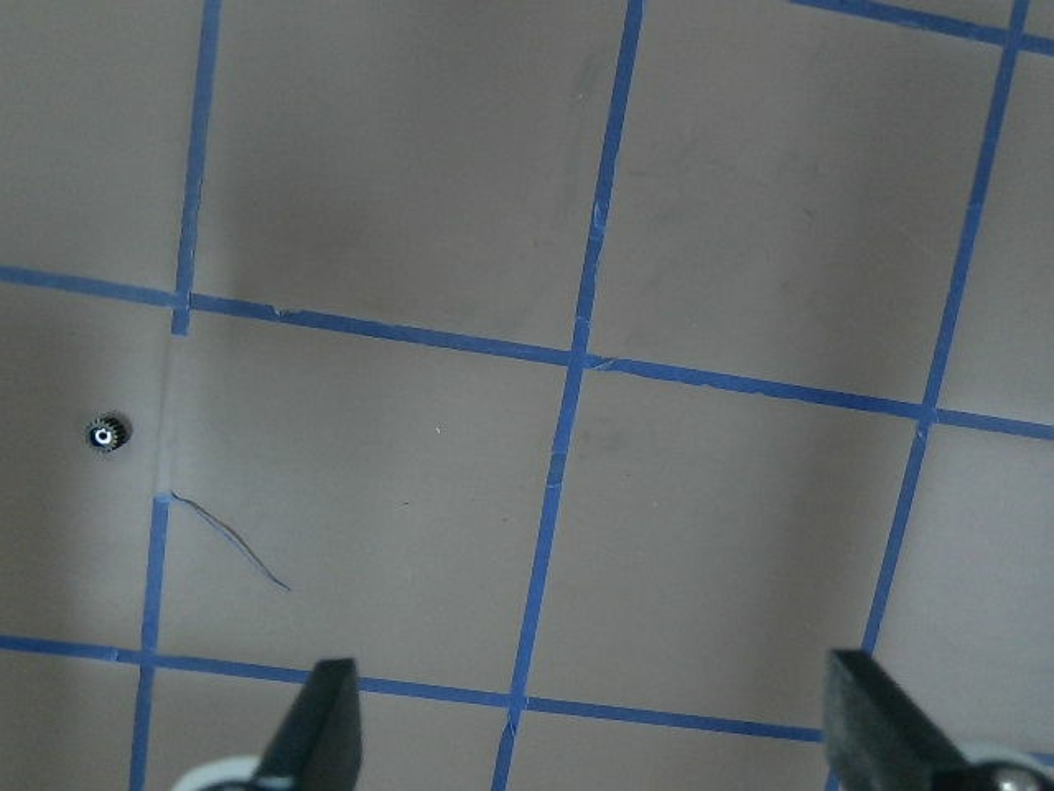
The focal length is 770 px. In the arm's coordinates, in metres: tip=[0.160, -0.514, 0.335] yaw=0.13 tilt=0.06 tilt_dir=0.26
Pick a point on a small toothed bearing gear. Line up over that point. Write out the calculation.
Small toothed bearing gear: at (107, 432)
Where the gripper would land: (518, 433)
Offset right in the image ≈ -0.253 m
Offset up in the image ≈ 0.011 m
Image right, in the arm's axes = (cos(yaw), sin(yaw)) = (cos(0.13), sin(0.13)) = (0.992, 0.130)
Image up, in the arm's axes = (-sin(yaw), cos(yaw)) = (-0.130, 0.992)
Move = offset right × image right + offset up × image up = -0.253 × (0.992, 0.130) + 0.011 × (-0.130, 0.992) = (-0.252, -0.022) m
Goal = tip + move = (0.160, -0.514) + (-0.252, -0.022) = (-0.092, -0.536) m
Length of the move = √((-0.252)² + (-0.022)²) = 0.253 m
Lined up before the move (within 0.02 m)? 0.253 ≥ 0.02, so no
